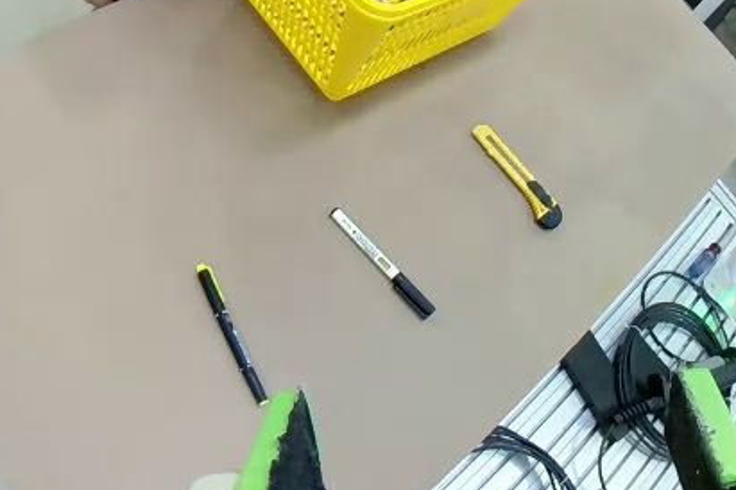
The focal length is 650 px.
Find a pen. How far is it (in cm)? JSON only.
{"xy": [206, 276], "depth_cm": 53.7}
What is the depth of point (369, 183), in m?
0.658
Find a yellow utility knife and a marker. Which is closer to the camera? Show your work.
Yellow utility knife: pixel (548, 215), depth ≈ 71.4 cm
Marker: pixel (402, 285), depth ≈ 60.8 cm
Compare the depths: 60.8 < 71.4
Closer: marker
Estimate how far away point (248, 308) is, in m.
0.548
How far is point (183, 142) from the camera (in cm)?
59.6
